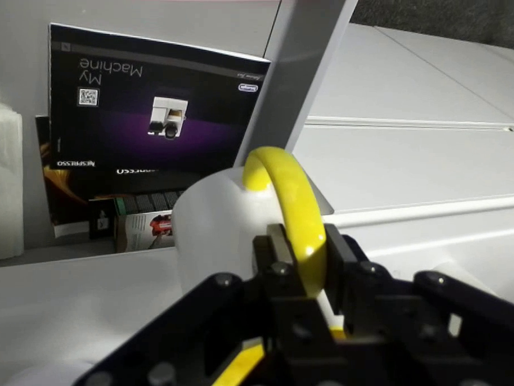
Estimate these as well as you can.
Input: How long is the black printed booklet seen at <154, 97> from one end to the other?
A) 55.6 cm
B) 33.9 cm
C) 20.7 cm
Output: C
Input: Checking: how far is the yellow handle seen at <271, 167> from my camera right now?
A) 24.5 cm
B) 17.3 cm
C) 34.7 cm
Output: B
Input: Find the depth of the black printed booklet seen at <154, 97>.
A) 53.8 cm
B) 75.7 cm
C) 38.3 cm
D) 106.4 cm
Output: C
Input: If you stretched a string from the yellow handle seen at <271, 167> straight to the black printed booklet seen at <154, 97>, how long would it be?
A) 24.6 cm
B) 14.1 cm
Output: A
